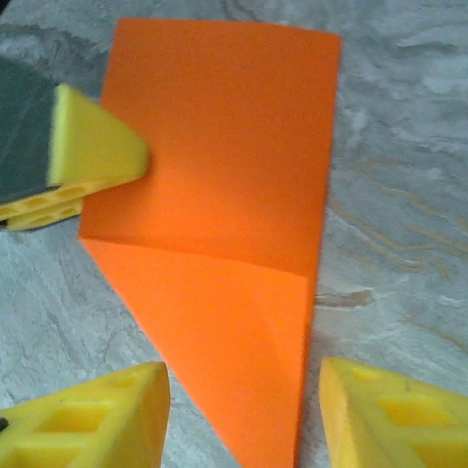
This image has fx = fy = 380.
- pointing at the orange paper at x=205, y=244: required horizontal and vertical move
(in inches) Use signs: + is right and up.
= -0.6, 0.1
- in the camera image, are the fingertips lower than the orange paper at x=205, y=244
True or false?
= true
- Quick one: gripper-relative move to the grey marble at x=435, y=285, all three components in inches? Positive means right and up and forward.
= 2.6, 0.0, 1.6
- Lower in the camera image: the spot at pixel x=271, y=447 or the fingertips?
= the spot at pixel x=271, y=447
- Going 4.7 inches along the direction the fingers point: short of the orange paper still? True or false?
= false
